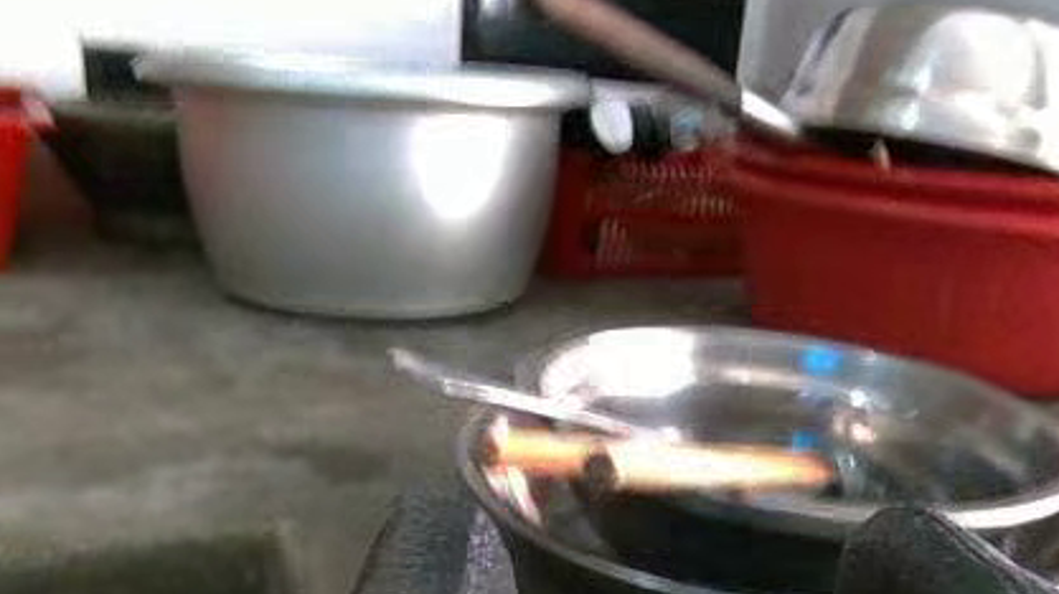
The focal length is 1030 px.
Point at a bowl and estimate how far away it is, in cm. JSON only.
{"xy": [361, 194], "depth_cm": 50.1}
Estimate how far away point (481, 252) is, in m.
0.546
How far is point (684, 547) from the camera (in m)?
0.254
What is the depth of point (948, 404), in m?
0.337
